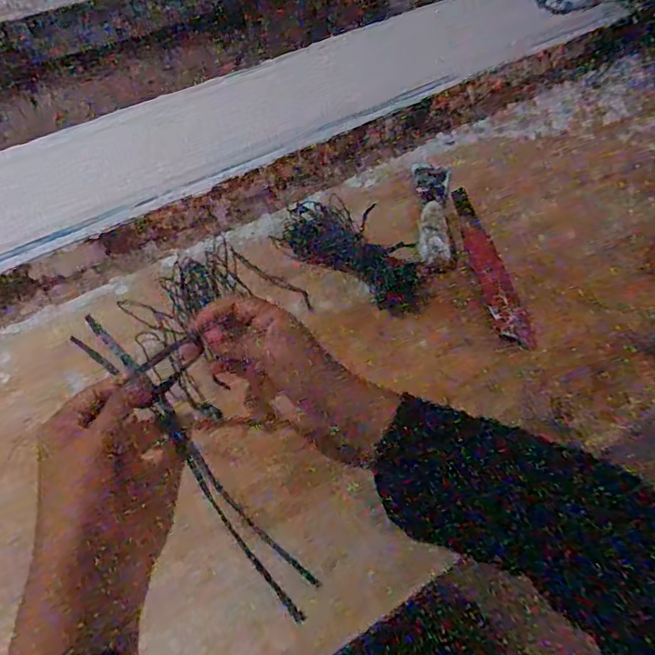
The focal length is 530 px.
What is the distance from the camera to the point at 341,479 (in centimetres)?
41.5

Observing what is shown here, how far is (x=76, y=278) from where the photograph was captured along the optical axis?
1.661 feet

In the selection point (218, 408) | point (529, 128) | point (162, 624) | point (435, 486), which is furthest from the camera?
point (529, 128)

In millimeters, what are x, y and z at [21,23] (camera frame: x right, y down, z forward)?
(-658, -654, 1005)

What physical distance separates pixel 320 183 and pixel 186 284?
0.205m

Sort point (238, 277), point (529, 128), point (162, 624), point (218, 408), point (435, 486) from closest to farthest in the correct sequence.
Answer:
point (162, 624), point (435, 486), point (218, 408), point (238, 277), point (529, 128)

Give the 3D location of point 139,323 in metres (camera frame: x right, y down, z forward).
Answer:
(-0.177, -0.004, 0.488)

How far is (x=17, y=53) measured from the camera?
3.414 feet

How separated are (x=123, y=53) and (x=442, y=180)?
33.34 inches

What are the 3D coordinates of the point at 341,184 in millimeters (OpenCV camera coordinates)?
(17, -171, 622)

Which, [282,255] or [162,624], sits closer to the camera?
[162,624]

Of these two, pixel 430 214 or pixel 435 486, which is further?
pixel 430 214

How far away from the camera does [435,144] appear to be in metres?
0.669

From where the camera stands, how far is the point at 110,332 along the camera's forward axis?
0.482 m

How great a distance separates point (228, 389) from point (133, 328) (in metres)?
0.111

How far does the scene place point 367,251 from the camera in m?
0.526

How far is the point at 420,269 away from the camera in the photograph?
0.520 m

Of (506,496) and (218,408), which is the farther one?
(218,408)

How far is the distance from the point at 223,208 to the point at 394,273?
20.0cm

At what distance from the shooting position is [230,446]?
429 mm

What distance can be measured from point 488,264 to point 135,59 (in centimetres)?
95.3

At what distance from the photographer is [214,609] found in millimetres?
372

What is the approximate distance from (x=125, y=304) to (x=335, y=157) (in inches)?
11.79
